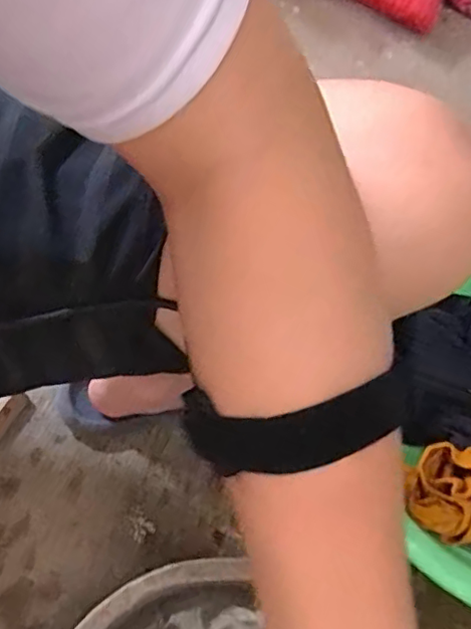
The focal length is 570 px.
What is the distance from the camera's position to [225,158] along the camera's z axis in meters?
0.180

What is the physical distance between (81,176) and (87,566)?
50.3 centimetres

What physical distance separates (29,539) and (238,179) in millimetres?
584

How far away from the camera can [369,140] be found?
25.5 cm

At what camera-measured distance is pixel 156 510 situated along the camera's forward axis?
2.175 feet

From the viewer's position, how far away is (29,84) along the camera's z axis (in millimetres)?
161

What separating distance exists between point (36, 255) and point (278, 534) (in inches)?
7.15

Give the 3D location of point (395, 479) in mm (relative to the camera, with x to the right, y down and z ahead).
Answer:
(53, 57, 218)

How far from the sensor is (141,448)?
684mm

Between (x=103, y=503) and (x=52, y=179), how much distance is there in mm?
478

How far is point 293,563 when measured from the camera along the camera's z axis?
8.57 inches

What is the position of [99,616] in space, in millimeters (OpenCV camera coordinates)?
(-124, 265, 504)

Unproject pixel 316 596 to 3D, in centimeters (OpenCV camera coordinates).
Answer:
(2.6, 9.8, 21.5)

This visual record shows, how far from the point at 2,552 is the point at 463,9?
3.421 ft

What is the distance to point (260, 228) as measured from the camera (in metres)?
0.192

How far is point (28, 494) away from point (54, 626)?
5.45 inches

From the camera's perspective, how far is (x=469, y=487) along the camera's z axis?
61.8 cm

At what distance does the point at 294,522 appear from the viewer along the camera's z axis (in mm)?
216
